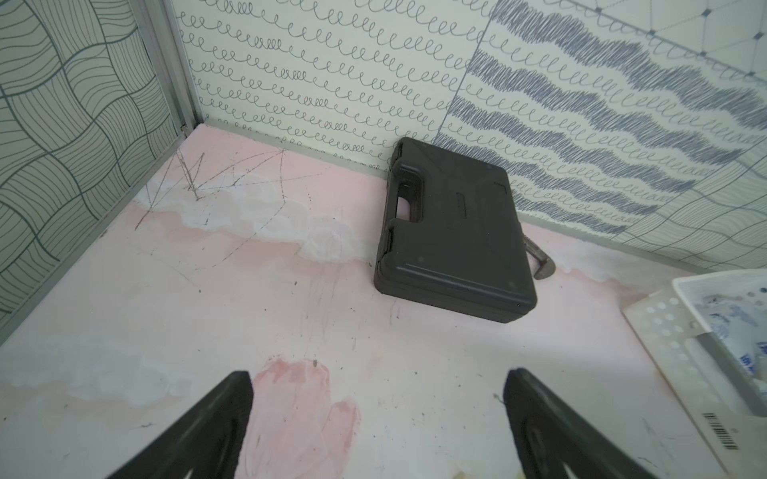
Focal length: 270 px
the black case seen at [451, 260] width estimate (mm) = 184
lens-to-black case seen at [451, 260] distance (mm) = 306
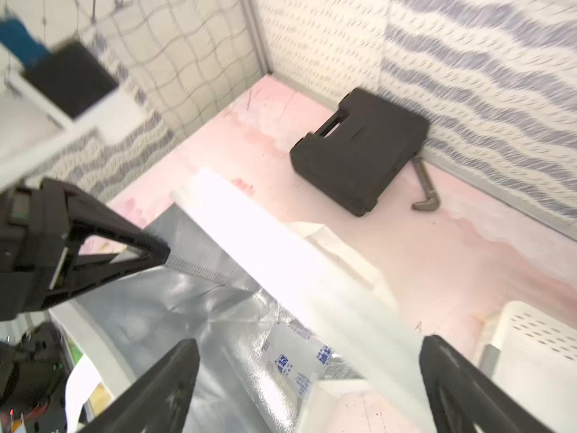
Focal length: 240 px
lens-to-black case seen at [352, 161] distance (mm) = 456
